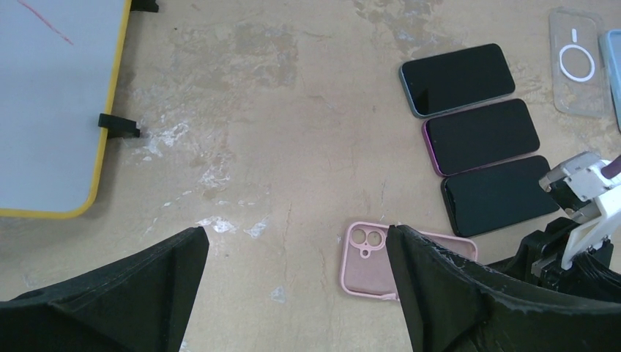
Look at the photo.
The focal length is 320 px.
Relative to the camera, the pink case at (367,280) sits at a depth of 33 cm.
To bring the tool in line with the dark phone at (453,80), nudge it right.
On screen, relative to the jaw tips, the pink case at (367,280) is lower.
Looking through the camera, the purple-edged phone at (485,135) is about 37 cm away.
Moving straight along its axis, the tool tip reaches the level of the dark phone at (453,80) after 26 cm.
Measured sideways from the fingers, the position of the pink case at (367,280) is 6 cm to the right.
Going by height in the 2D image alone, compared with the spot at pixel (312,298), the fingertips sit higher.
